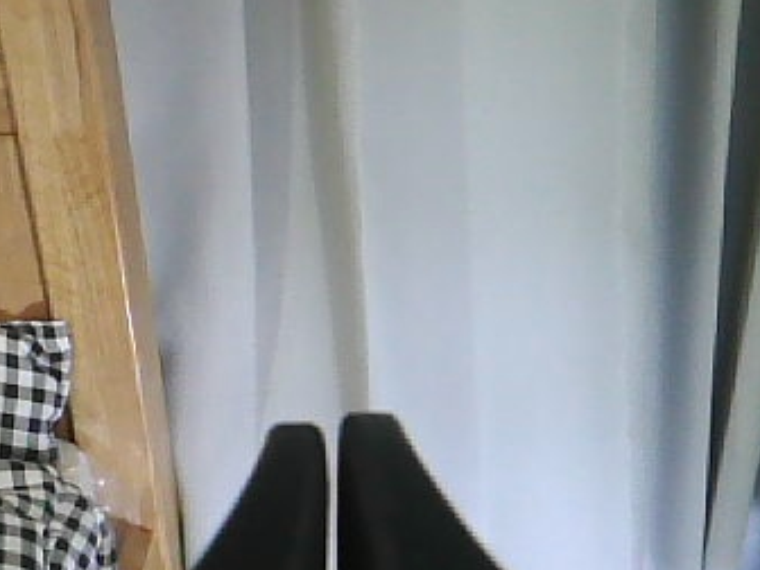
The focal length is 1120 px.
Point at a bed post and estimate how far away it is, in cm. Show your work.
Location: (66, 177)
Endpoints: (28, 191), (133, 174)
Apparent size = √((133 - 28)² + (191 - 174)²) = 106 px
Real size ≈ 7.6 cm
Distance = focal length × real size / apparent size = 1120 × 7.6 / 106 = 80.3 cm
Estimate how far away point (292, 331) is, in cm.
94.2
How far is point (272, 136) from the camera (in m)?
0.90
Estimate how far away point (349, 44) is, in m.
0.79
